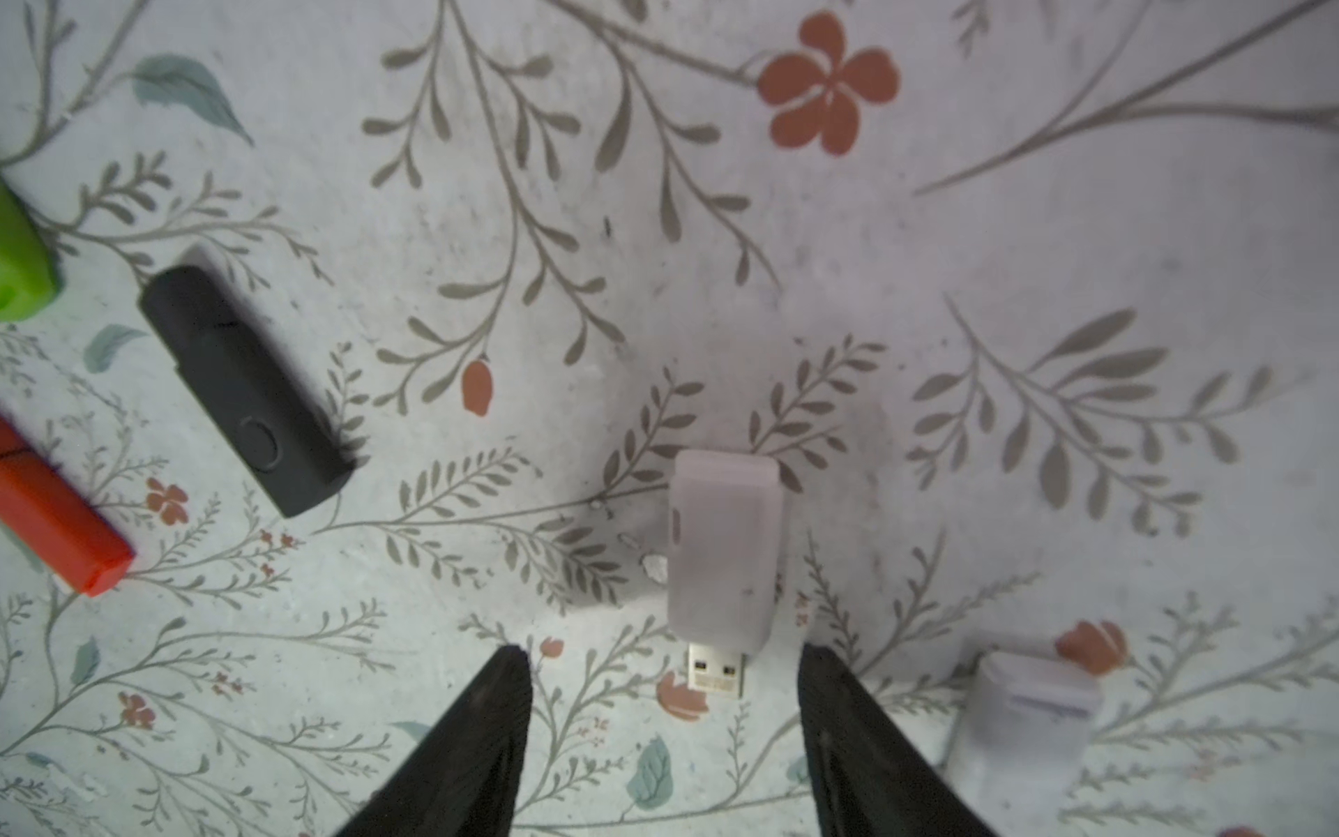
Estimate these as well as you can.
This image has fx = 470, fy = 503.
Q1. Work out how far the loose white cover is from the camera's viewpoint. Roughly is fine. Answer in a sentence.
A1. The depth at the loose white cover is 84 millimetres.

Q2. What's the actual width across the white usb drive? Roughly is fine. Answer in a sentence.
A2. The physical width of the white usb drive comes out to 22 millimetres.

Q3. Now find how far the loose white cover at (1026, 716) is from the floral table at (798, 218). Roughly is fine. Answer in a sentence.
A3. The real-world distance between the floral table and the loose white cover is approximately 92 millimetres.

